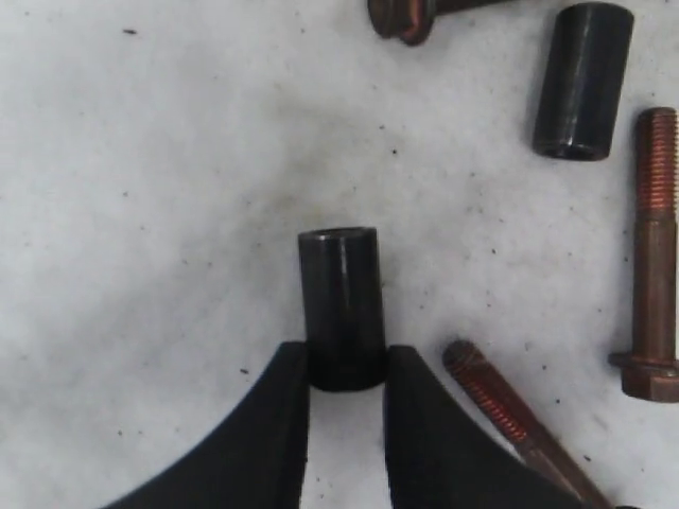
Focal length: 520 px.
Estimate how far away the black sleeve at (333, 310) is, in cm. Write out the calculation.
True size ≈ 1.7 cm
Endpoints: (304, 313), (382, 306)
Size in the image = √((382 − 304)² + (313 − 306)²) = 78 px
Depth = focal length × true size ÷ size in the image = 520 × 1.7 ÷ 78 = 11.3 cm
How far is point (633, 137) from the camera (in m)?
0.140
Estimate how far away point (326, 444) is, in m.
0.129
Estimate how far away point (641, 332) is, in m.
0.134
